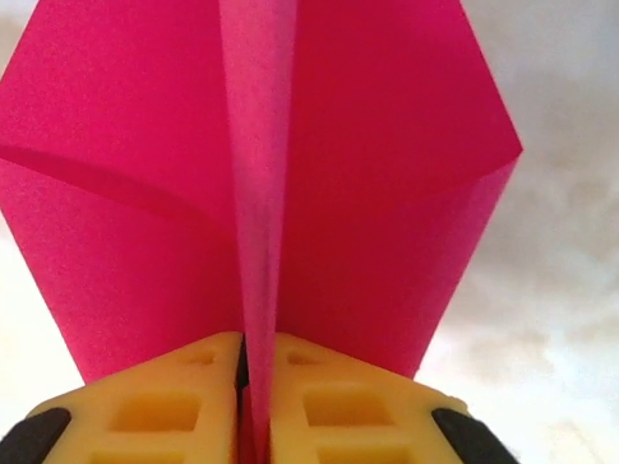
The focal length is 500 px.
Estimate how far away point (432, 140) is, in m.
0.099
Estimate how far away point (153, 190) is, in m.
0.098
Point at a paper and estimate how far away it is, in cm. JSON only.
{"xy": [141, 166], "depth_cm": 9.8}
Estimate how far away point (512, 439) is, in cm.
12.6
